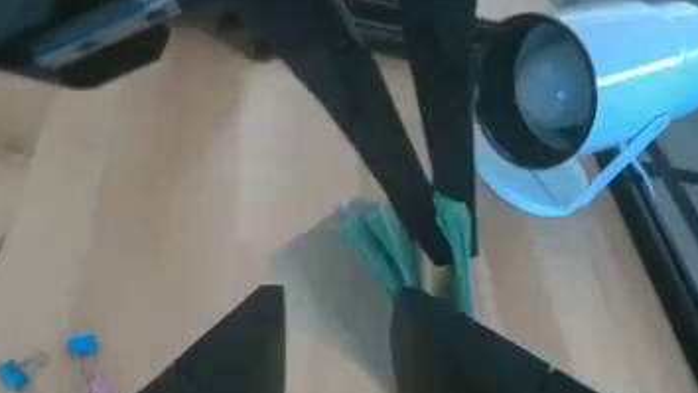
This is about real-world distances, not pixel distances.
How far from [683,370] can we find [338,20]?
1.464ft

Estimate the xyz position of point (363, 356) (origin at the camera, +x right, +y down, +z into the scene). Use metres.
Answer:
(0.008, 0.100, 0.398)

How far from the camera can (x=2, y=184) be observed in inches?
15.34

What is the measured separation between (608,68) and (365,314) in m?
0.22

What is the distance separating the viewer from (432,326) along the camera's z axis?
91 mm

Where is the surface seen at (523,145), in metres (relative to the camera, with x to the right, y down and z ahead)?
(0.126, -0.037, 0.489)

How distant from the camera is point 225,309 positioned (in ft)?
1.27

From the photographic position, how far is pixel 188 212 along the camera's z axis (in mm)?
425

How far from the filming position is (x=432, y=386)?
8.5 cm

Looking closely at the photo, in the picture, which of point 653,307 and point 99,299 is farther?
point 653,307

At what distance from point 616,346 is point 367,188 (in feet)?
0.69

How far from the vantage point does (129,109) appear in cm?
47.0

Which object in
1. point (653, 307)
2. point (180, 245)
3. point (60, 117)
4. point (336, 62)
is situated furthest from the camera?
point (653, 307)

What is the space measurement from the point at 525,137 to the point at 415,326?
41.8cm

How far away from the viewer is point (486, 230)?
1.678 ft

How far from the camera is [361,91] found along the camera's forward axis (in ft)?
0.48

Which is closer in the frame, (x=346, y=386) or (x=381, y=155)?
(x=381, y=155)

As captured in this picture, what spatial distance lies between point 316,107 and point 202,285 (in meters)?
0.21

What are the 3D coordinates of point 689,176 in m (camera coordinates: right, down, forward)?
(1.181, -0.065, 2.384)

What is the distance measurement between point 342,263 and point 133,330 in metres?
0.15

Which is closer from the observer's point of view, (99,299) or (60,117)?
(99,299)

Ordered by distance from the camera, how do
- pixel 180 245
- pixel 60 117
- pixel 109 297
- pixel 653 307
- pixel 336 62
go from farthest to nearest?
pixel 653 307 → pixel 60 117 → pixel 180 245 → pixel 109 297 → pixel 336 62

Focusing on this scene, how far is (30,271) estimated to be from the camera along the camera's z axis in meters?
0.36
